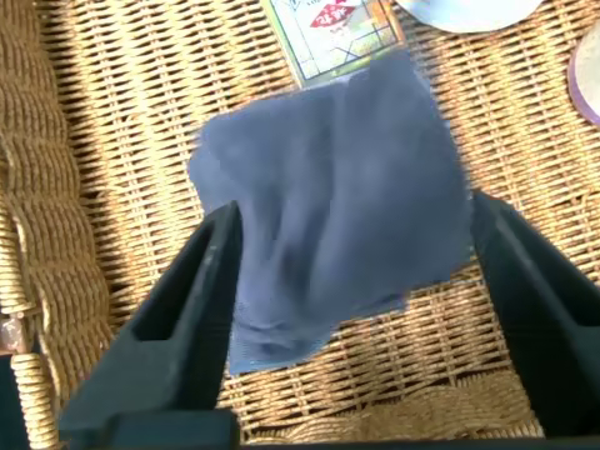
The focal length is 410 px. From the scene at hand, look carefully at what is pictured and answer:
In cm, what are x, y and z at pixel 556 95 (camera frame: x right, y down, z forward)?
(14.0, -7.1, 21.1)

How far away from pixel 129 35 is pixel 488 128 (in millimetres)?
209

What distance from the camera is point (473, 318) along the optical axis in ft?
0.687

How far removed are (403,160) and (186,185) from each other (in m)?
0.123

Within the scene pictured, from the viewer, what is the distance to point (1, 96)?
191mm

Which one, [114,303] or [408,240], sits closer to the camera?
[408,240]

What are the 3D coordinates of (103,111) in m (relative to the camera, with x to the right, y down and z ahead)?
(-0.111, -0.064, 0.235)

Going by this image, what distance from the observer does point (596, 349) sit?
6.9 centimetres

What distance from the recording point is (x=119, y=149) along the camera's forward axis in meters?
0.232

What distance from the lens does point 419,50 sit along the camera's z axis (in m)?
0.219

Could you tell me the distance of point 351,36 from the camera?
0.689 ft

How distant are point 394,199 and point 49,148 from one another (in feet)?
0.581

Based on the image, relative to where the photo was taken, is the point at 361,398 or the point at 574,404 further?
the point at 361,398

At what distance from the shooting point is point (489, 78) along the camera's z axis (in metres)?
0.215

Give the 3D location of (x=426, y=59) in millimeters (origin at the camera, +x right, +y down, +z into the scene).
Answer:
(71, -92, 219)

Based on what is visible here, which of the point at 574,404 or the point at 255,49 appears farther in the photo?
the point at 255,49

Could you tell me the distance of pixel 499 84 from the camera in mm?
214

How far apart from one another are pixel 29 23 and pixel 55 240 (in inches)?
4.90

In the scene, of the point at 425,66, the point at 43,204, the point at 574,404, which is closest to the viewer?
the point at 574,404

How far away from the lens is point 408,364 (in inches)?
8.37

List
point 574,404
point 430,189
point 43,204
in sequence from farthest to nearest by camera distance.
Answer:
point 43,204, point 430,189, point 574,404

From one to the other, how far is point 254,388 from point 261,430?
23 millimetres

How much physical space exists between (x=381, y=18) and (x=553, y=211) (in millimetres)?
137
